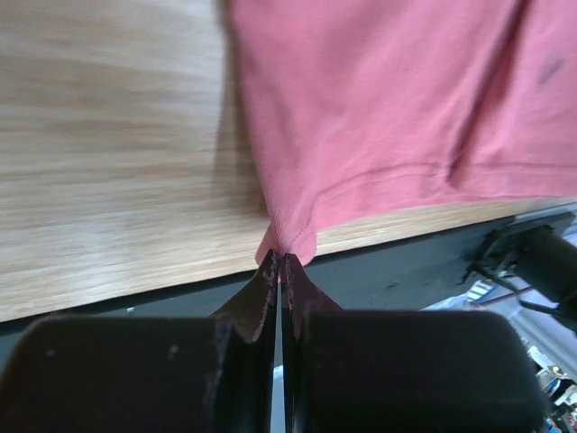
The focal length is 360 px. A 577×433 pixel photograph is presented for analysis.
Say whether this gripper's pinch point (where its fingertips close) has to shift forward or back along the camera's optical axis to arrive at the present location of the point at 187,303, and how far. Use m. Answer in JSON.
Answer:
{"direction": "forward", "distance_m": 0.029}

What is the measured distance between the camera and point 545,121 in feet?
0.816

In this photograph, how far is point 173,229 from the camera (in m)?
0.149

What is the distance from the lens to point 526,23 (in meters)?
0.176

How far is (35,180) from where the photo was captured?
0.110 metres

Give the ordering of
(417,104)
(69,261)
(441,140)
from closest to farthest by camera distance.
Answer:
(69,261)
(417,104)
(441,140)

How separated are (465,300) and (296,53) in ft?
1.322

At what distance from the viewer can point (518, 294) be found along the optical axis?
0.356 m

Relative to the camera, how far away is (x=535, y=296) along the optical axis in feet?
1.315

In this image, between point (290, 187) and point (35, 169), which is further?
point (290, 187)

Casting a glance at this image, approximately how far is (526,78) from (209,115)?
192mm

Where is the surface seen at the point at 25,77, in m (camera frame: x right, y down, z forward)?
(-0.070, -0.038, 0.093)

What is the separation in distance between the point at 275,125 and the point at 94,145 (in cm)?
6.4

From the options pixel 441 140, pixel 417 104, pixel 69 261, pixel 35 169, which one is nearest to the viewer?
pixel 35 169

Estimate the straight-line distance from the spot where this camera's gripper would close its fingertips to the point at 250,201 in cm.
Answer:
3.2

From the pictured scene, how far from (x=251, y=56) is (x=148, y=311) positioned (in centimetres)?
12.3

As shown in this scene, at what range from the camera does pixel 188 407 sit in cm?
2.9

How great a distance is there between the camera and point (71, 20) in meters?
0.091

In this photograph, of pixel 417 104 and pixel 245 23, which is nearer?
pixel 245 23

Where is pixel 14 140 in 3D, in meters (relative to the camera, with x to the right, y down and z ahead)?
(-0.079, -0.022, 0.100)

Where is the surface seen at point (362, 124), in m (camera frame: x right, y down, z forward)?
(0.034, -0.044, 0.165)

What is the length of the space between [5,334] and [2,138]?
0.083 m

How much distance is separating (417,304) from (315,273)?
0.182m

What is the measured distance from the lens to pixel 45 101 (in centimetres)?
9.8

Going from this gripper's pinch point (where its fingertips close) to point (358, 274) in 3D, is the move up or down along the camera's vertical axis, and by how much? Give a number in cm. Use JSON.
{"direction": "down", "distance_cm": 2.2}

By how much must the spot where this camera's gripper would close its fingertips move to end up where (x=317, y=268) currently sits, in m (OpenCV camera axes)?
(0.021, 0.013, 0.073)
